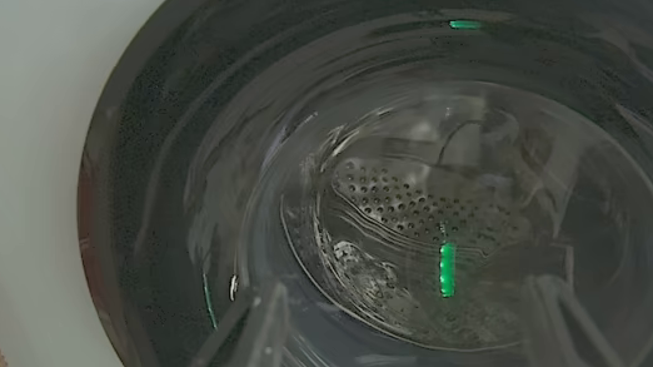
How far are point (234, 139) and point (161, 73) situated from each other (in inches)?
2.22

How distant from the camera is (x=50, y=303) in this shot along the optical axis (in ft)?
1.774

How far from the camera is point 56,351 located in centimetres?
57.0

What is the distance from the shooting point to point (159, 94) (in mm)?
384

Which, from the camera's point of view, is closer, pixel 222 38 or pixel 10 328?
pixel 222 38

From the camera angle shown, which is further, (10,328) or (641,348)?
(10,328)

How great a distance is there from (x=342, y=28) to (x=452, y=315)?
270mm

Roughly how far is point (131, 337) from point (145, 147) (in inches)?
6.19

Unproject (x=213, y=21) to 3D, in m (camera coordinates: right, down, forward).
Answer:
(-0.060, -0.086, 0.355)

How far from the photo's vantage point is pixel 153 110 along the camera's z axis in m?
0.389

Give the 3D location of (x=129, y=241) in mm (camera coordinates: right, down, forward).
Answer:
(-133, 40, 440)

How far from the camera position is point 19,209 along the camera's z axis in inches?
19.65

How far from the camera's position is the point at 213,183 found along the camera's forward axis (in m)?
0.420

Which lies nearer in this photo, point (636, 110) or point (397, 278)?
point (636, 110)

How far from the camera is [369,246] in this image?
49.4 cm

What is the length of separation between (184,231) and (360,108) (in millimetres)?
148

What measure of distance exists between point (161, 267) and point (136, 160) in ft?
0.273

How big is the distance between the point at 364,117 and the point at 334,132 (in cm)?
2.3

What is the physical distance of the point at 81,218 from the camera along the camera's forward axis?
17.09 inches

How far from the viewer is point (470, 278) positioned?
0.485 meters

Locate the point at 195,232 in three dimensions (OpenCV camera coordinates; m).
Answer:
(-0.089, 0.034, 0.439)
